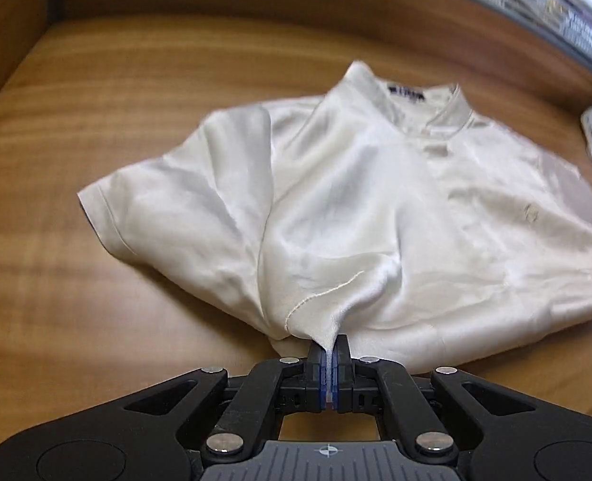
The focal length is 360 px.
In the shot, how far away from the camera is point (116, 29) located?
35.7 cm

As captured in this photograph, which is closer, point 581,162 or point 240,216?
point 240,216

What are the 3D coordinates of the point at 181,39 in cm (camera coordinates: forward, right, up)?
(36.5, -14.1, 24.2)

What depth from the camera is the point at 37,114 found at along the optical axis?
26.8 cm

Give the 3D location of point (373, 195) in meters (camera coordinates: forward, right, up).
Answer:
(0.273, 0.060, 0.036)

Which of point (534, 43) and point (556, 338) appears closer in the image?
point (556, 338)

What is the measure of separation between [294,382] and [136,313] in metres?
0.158

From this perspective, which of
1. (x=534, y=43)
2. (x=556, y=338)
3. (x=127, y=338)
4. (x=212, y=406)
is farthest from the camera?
(x=534, y=43)

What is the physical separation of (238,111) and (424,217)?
0.583ft

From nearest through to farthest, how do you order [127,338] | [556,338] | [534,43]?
[127,338] < [556,338] < [534,43]

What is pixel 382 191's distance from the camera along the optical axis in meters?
0.279

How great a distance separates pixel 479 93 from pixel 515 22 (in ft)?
0.542

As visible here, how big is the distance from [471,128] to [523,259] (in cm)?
18.1

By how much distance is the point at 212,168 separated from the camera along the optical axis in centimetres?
26.2

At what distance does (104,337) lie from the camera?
0.204 m

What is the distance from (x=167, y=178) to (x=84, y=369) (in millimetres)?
137

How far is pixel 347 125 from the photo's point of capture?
1.013ft

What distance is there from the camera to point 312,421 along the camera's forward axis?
7.27 inches

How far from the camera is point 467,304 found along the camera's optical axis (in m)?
0.223

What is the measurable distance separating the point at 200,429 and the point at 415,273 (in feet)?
0.661

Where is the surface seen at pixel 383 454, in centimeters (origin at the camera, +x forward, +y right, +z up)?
(5.5, 1.5, -3.9)

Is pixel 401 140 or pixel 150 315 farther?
pixel 401 140

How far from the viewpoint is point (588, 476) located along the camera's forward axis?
36 mm
